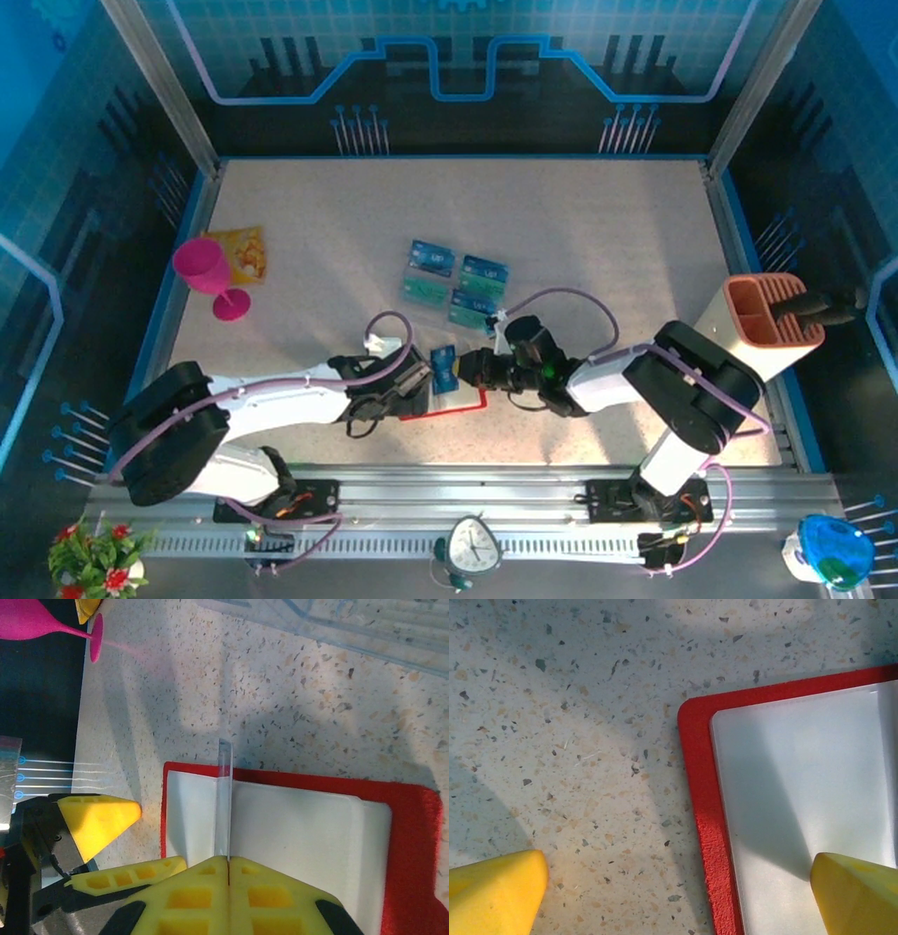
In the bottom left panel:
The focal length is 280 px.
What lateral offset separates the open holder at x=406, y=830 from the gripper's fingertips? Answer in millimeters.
right 50
